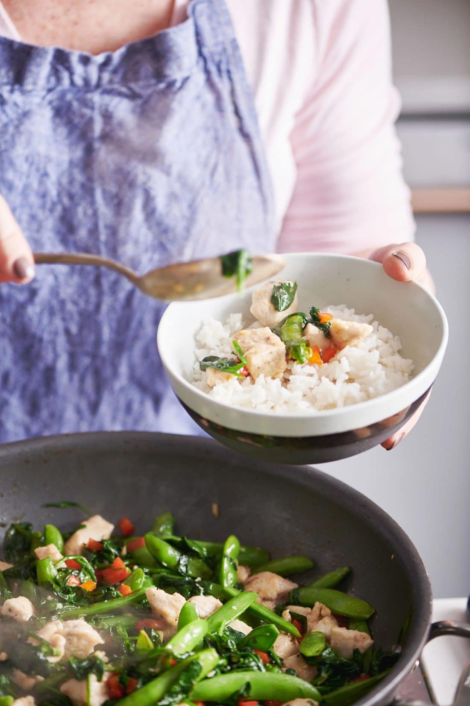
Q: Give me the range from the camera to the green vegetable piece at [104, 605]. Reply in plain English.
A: The green vegetable piece at [104, 605] has a depth from the camera of 57.5 centimetres.
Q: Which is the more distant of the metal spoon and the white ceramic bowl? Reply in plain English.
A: Depth comparison of the metal spoon and the white ceramic bowl: the farther is the white ceramic bowl.
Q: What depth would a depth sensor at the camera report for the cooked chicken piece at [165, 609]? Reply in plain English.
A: The camera sees the cooked chicken piece at [165, 609] at a depth of 56.8 centimetres.
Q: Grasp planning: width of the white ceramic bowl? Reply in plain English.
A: The real width of the white ceramic bowl is roughly 15.2 centimetres.
